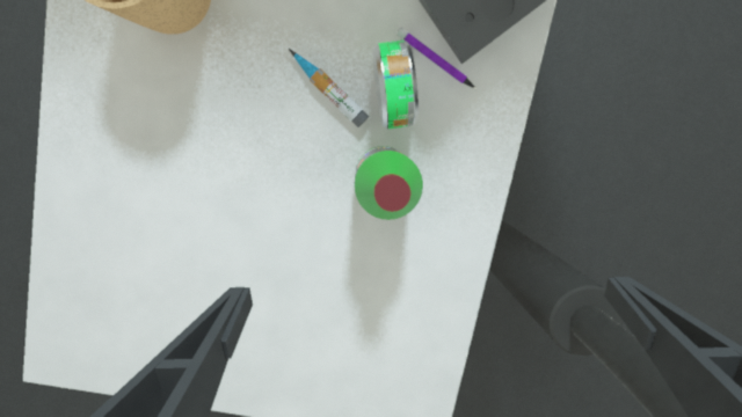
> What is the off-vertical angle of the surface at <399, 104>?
Roughly 61 deg.
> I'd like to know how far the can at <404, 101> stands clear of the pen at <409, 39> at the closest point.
Roughly 0.7 inches.
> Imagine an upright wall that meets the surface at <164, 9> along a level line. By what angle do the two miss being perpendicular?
Roughly 90 deg.
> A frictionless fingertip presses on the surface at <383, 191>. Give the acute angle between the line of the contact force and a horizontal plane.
Roughly 89 deg.
